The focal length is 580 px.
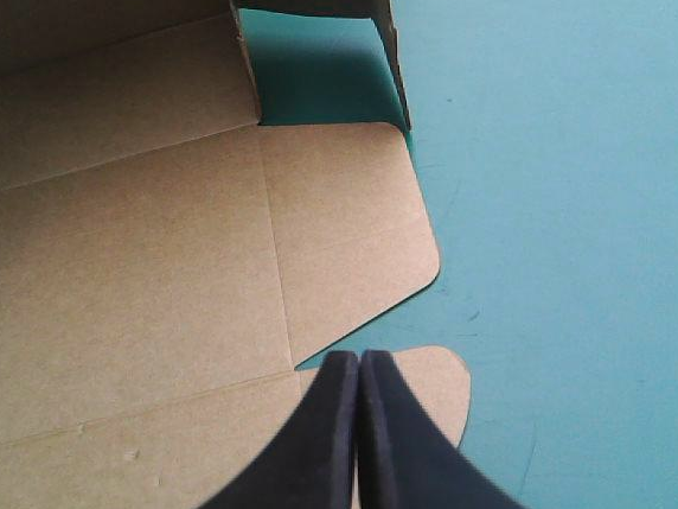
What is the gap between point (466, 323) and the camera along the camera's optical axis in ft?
1.077

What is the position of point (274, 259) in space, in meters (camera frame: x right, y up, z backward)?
(-0.040, -0.003, -0.366)

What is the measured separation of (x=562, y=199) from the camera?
348 millimetres

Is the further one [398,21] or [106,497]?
[398,21]

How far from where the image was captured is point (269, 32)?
1.480 feet

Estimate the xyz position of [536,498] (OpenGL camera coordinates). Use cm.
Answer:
(9.5, -11.8, -28.7)

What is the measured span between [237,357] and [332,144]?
0.508 feet

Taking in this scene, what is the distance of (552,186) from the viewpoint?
0.353m

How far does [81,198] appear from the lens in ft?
1.358

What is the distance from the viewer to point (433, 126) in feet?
1.274

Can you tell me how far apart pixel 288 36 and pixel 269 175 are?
125 millimetres

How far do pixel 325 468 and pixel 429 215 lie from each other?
0.294 meters

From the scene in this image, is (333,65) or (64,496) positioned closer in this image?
(64,496)

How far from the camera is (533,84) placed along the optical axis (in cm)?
38.7

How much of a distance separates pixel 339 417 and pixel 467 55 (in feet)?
1.208

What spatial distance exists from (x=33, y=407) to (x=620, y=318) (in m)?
0.336

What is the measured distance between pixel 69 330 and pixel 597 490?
31.0 cm

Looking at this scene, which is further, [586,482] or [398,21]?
[398,21]

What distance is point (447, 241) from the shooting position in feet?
1.152

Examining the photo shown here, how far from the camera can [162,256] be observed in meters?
0.382

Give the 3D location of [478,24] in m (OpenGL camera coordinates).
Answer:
(0.100, 0.166, -0.418)
